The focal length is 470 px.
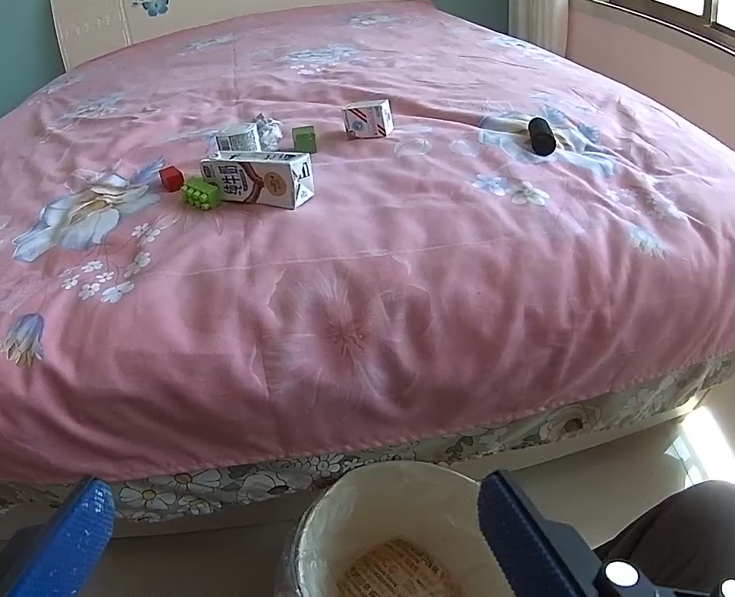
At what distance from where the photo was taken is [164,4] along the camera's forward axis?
5.792ft

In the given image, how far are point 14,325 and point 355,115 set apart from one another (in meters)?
0.48

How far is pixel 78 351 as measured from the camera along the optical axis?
1.087 ft

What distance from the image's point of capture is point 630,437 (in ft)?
2.80

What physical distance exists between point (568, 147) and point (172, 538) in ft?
2.99

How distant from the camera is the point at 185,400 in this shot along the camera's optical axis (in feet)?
1.15

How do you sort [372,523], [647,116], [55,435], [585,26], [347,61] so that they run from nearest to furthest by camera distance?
[55,435]
[372,523]
[647,116]
[347,61]
[585,26]

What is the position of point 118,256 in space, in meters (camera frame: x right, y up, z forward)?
(-0.242, 0.047, 0.410)

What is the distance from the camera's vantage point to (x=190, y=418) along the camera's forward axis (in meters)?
0.36

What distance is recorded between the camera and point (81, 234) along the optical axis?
453mm

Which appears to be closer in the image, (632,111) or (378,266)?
(378,266)

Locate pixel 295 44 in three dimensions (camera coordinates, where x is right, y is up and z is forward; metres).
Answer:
(-0.189, 0.777, 1.250)

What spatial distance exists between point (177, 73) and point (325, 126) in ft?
2.48

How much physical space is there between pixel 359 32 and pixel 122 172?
1.07 m

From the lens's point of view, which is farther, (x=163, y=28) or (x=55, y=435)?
(x=163, y=28)

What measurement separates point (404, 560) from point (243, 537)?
0.29 meters

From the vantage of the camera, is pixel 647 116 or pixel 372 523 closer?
pixel 372 523

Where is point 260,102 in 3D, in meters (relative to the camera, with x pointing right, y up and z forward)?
(-0.180, 0.357, 0.772)

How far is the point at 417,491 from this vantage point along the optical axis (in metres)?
0.55

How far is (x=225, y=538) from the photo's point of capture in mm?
712

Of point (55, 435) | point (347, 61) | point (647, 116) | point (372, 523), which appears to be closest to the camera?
point (55, 435)

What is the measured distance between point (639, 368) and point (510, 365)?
0.602 feet

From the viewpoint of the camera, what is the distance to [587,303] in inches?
15.82
